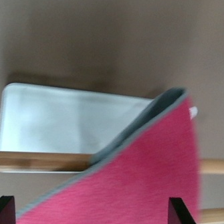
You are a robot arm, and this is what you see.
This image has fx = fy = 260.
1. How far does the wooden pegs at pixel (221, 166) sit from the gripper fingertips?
Approximately 0.155m.
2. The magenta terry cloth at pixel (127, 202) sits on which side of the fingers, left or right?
Right.
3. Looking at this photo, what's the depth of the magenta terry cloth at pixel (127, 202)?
Approximately 0.194m.
